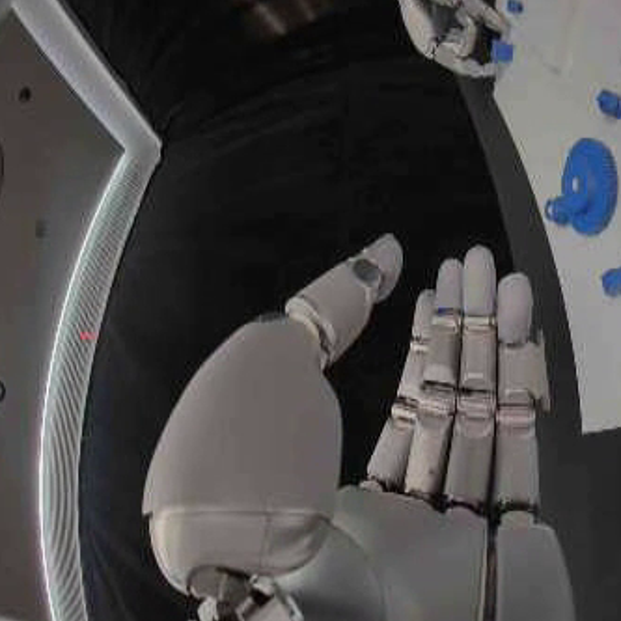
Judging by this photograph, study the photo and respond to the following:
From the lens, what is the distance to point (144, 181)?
4.567 ft

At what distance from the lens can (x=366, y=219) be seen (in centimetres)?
72.3

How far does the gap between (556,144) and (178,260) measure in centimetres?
118.0

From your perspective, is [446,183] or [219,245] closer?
[446,183]

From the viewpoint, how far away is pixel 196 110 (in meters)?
1.451

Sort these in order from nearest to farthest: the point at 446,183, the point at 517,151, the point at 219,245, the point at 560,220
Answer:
the point at 560,220
the point at 517,151
the point at 446,183
the point at 219,245

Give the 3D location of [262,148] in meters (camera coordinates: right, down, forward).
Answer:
(-0.227, -0.573, 1.059)

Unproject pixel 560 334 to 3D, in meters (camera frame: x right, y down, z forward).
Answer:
(0.249, 0.013, 0.175)

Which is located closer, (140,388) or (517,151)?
(517,151)

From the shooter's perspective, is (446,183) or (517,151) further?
(446,183)

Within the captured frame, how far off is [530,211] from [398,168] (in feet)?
1.876

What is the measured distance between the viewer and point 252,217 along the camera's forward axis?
922 mm

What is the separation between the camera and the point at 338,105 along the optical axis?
97.1 centimetres

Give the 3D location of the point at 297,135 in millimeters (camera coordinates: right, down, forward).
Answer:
(-71, -585, 992)

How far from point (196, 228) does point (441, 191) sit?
94.5 centimetres

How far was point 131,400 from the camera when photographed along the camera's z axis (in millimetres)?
888

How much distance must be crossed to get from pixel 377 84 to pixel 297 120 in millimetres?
368

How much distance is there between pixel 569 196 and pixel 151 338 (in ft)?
3.868

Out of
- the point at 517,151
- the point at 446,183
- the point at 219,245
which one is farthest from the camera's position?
the point at 219,245

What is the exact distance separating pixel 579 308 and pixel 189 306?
3.345 feet

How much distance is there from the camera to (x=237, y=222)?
0.946 metres

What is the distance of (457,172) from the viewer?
65.2cm

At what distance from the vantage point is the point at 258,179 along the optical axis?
0.986 meters
